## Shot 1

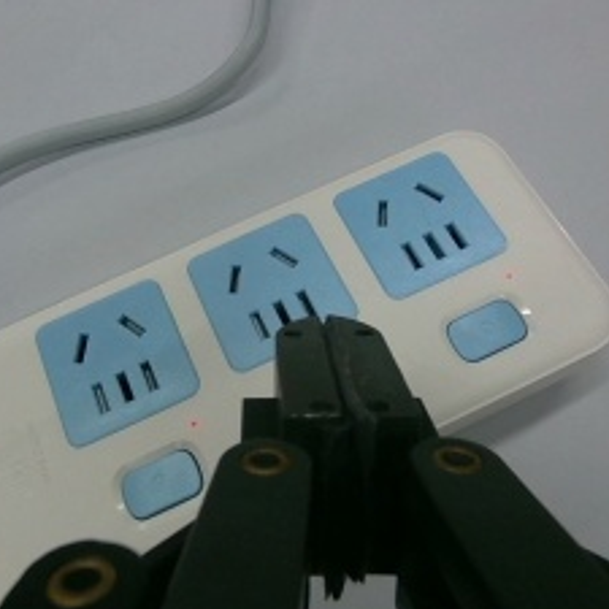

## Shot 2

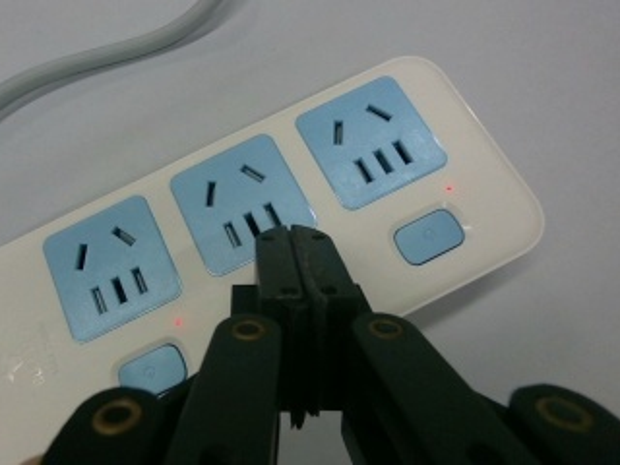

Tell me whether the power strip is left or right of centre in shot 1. Left
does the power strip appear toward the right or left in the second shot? Left
